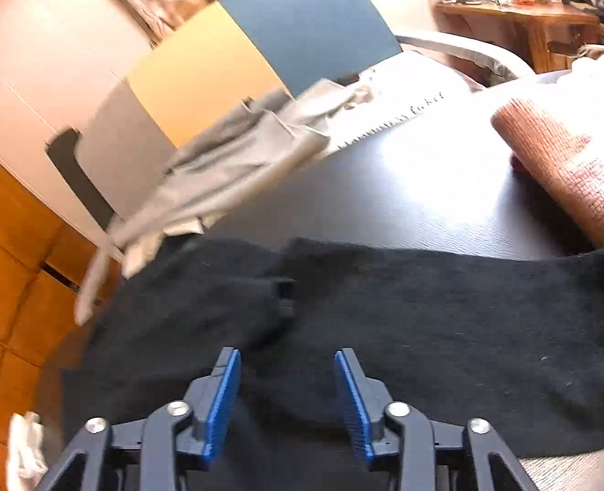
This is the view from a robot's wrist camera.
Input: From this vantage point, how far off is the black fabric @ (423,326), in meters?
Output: 0.161 m
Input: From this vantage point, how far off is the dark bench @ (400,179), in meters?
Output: 0.254 m
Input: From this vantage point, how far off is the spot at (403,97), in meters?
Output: 0.526 m
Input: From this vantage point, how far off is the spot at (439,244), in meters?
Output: 0.192 m
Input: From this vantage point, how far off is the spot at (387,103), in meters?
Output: 0.538 m
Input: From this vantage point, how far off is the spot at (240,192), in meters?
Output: 0.611 m
